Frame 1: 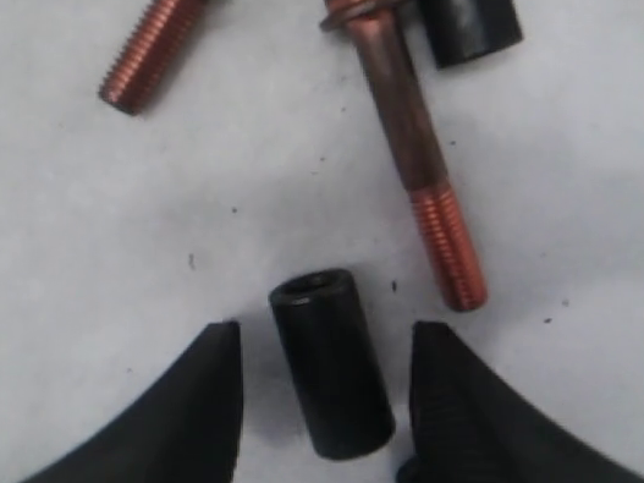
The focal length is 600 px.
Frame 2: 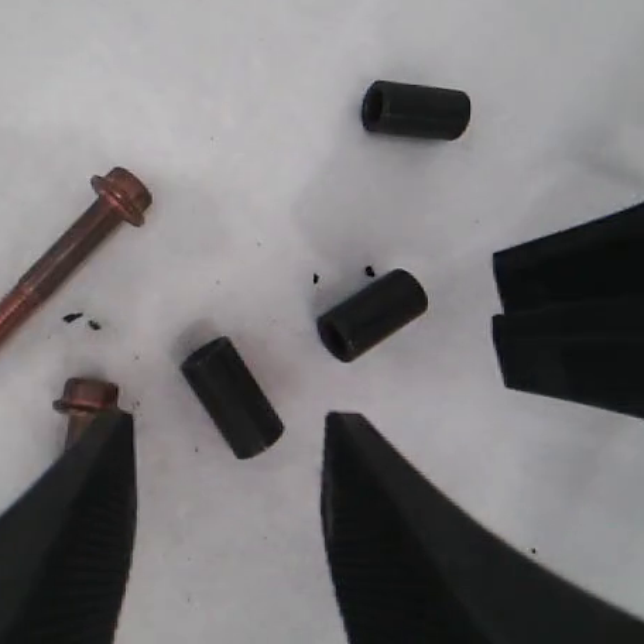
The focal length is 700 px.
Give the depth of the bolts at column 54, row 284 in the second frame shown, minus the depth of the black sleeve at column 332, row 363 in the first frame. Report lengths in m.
0.09 m.
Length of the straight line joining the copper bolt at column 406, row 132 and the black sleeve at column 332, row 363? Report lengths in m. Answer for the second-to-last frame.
0.05 m.
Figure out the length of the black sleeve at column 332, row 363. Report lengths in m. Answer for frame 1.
0.04 m.
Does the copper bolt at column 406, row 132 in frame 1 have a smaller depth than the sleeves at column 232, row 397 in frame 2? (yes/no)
Yes.
